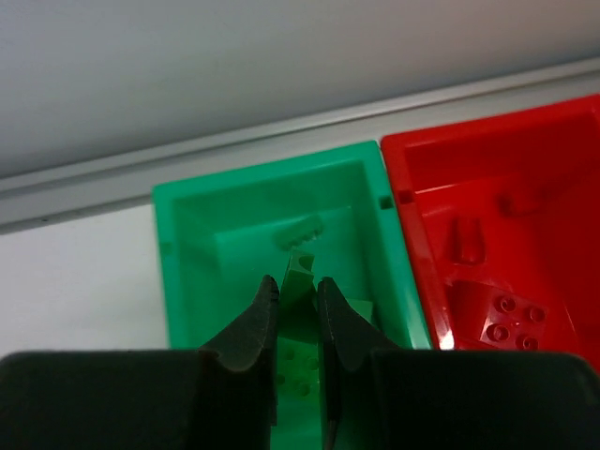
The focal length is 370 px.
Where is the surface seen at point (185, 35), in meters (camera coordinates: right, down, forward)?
(-0.072, -0.116, 0.221)

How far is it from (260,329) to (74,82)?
9.33 inches

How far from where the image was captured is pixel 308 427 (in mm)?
228

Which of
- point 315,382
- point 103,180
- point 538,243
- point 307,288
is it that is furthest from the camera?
point 103,180

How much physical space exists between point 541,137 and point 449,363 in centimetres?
22.1

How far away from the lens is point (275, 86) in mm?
279

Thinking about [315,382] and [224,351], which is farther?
[315,382]

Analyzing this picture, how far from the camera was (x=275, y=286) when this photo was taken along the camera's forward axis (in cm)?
13.1

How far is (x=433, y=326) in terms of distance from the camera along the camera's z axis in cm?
16.9

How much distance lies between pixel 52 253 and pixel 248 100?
18.7cm

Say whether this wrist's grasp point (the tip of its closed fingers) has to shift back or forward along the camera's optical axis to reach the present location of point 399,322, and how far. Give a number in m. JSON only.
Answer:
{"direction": "forward", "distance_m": 0.032}

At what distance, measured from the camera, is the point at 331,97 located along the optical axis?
0.301 metres

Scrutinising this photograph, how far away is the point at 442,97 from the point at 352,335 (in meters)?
0.267

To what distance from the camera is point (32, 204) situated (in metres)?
0.296

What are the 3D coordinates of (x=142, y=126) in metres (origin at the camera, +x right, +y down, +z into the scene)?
(-0.129, -0.081, 0.293)

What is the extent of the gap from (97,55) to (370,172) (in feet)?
0.594

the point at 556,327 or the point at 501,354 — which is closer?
the point at 501,354

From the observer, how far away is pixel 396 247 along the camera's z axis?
0.181 meters

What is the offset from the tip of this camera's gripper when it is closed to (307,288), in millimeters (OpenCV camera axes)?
(3, -1, -15)

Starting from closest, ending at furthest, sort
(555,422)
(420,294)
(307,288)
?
(555,422) → (307,288) → (420,294)

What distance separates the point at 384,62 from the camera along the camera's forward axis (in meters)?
0.275

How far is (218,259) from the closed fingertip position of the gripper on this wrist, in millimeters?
120

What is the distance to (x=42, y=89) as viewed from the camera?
0.239 metres

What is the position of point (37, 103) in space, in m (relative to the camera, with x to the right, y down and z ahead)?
(-0.183, -0.085, 0.250)

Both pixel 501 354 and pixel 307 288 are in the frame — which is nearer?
pixel 501 354

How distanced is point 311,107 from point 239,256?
14.0 cm

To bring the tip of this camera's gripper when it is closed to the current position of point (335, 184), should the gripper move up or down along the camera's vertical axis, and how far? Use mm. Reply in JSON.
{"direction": "up", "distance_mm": 48}
